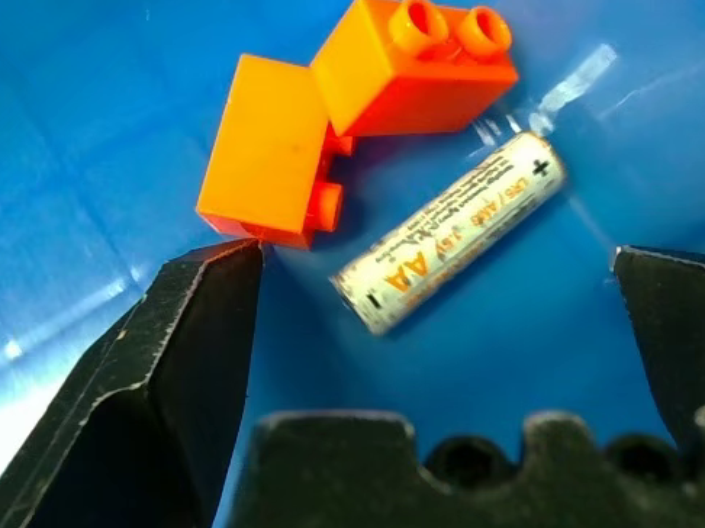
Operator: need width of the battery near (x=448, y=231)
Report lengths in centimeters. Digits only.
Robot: 1.3
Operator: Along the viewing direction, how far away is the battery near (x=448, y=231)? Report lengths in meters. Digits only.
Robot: 0.101
